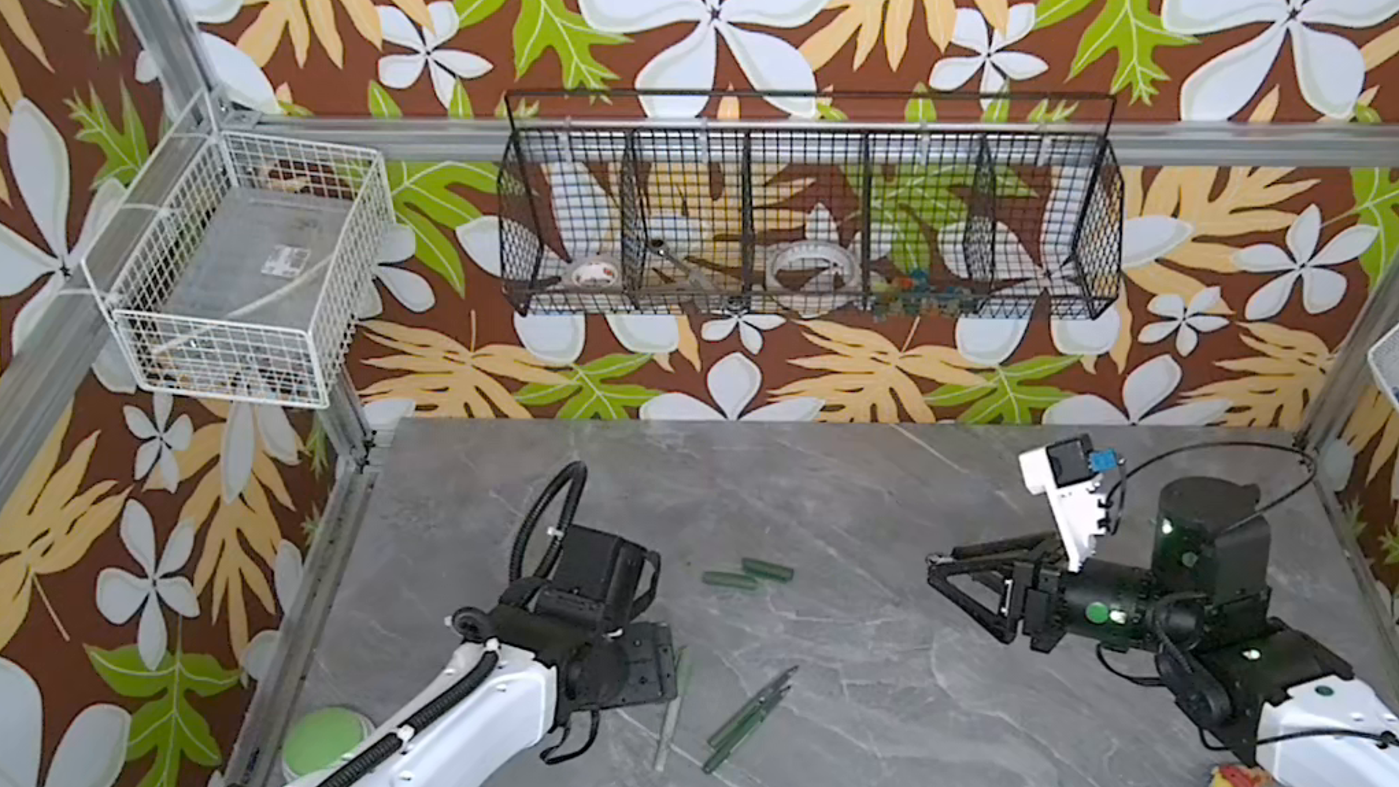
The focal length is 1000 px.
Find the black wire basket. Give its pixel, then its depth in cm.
(824, 206), 100.9 cm
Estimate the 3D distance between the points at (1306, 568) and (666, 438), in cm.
75.1
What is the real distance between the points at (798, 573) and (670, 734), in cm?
23.6
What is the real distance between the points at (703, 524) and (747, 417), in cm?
17.8
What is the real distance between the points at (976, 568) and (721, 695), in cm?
37.9
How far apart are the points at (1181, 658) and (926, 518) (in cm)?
53.3
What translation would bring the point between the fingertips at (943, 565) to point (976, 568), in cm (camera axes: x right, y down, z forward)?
1.5, 0.1, -5.3
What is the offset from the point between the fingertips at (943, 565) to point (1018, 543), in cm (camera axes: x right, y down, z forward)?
5.7, -1.7, -0.3
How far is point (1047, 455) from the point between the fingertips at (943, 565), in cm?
12.2
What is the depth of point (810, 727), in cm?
98.7
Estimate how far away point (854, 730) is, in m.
0.987
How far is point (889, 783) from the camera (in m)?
0.948
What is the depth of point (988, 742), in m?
0.973
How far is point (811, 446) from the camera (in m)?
1.226
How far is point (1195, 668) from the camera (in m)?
0.627
